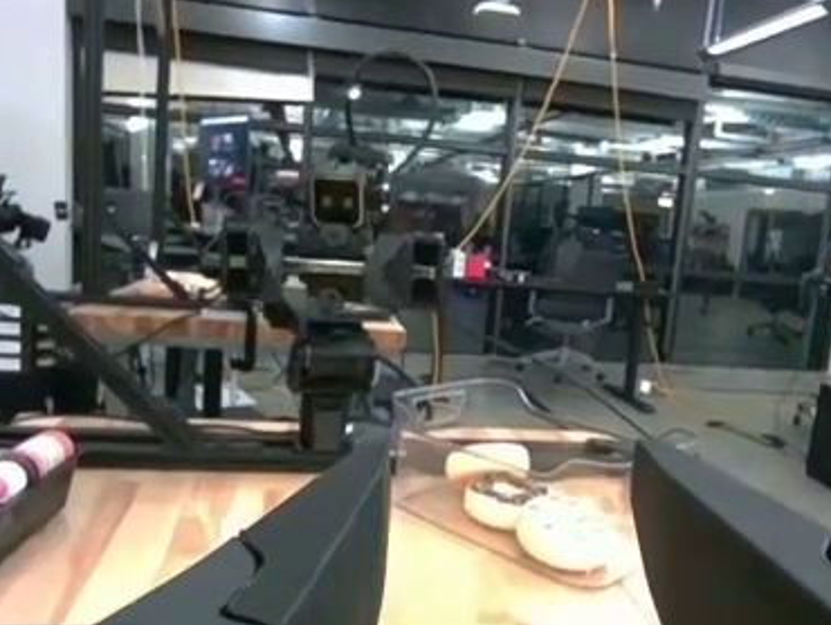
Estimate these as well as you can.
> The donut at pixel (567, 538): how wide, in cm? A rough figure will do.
8 cm
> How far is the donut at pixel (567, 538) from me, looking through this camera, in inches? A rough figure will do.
23 in
